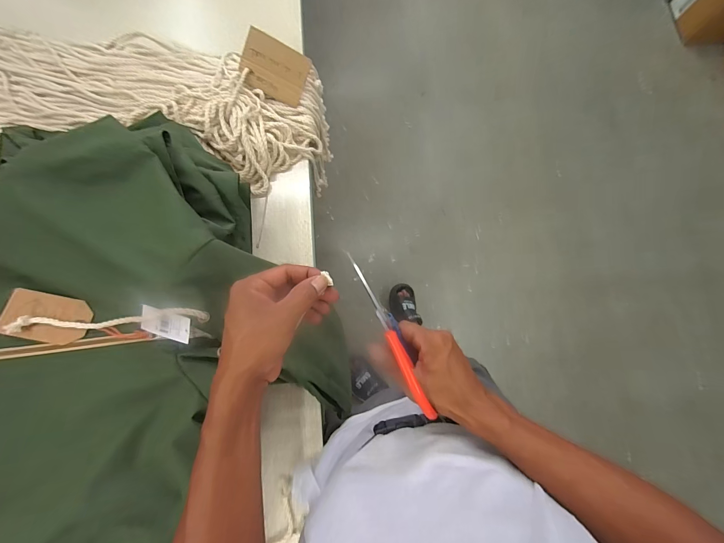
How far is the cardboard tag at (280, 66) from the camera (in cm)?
57.6
